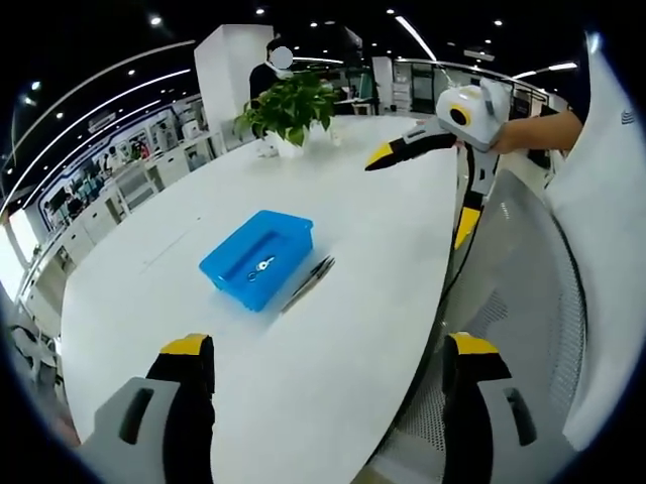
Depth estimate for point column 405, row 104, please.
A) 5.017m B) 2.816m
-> A) 5.017m
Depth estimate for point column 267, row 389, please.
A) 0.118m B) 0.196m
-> B) 0.196m
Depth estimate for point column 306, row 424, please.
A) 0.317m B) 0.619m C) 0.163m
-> C) 0.163m
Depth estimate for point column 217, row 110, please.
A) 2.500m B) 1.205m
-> A) 2.500m
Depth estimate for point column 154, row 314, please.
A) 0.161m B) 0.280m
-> B) 0.280m
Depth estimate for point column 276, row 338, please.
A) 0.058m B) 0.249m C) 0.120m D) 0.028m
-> B) 0.249m
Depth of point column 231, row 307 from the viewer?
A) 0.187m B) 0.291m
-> B) 0.291m
